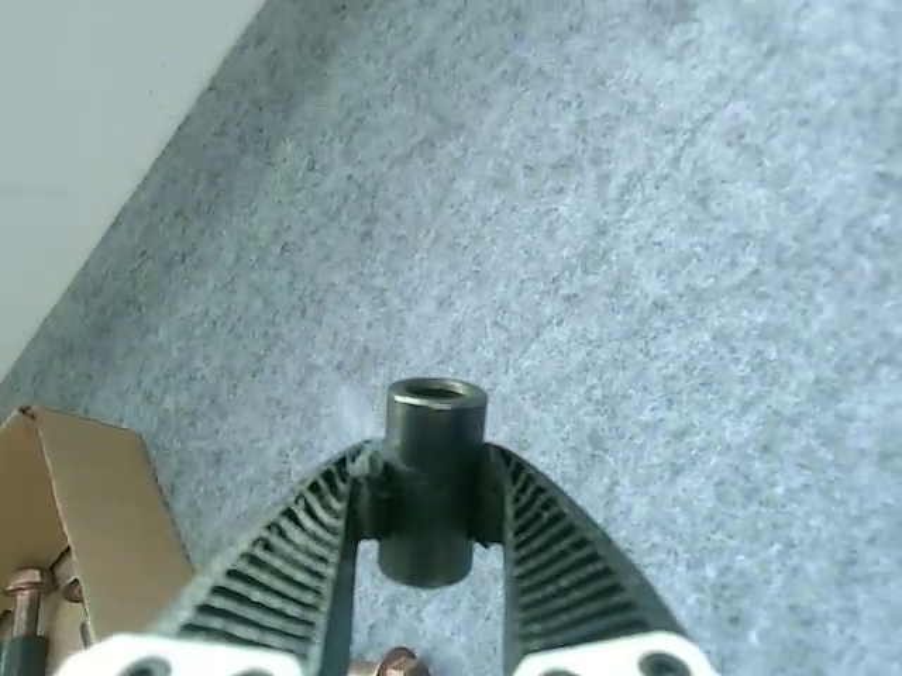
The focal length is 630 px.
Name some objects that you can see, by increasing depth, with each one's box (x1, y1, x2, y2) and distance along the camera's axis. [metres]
1. brown cardboard box: [0, 407, 193, 669]; 0.248 m
2. copper metal bolt: [4, 569, 55, 638]; 0.284 m

